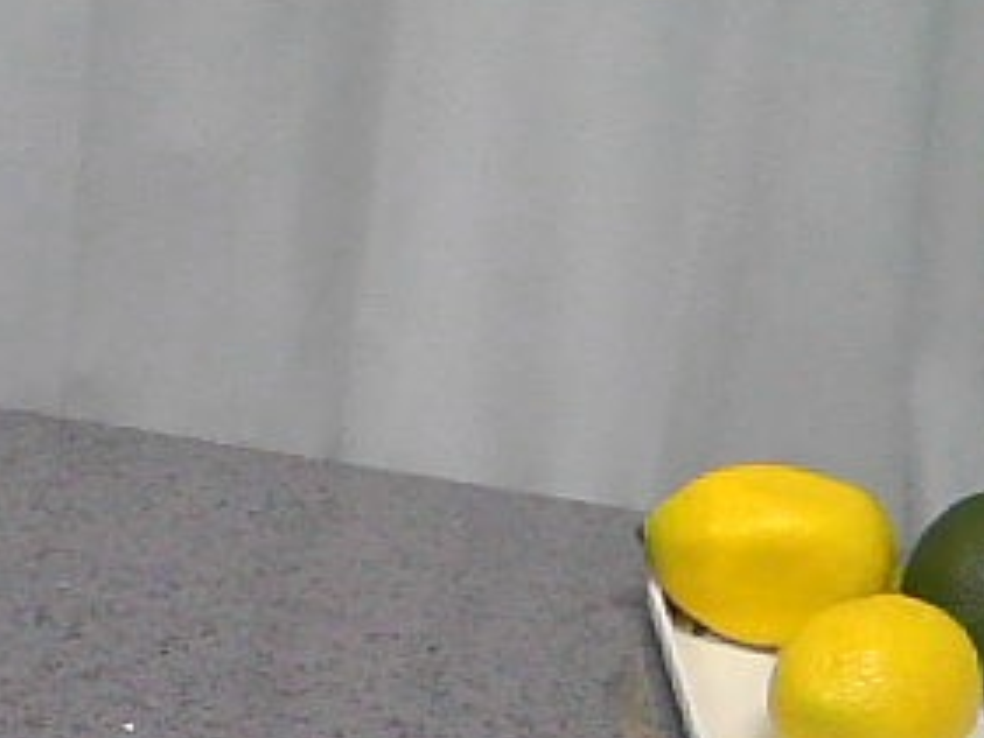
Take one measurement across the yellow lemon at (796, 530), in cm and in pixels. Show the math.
Actual span ≈ 7.6 cm
Opposite edges: (670, 598), (865, 494)
Span in pixels = √((865 − 670)² + (598 − 494)²) = 221 px
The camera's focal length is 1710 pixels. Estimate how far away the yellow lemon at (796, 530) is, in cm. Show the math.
Depth = focal length × actual span / span in pixels = 1710 × 7.6 / 221 = 58.8 cm
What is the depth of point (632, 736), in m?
0.54
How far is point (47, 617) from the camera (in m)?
0.56
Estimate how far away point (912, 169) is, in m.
0.70
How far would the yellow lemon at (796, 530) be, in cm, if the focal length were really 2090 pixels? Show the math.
Depth = focal length × actual span / span in pixels = 2090 × 7.6 / 221 = 71.9 cm
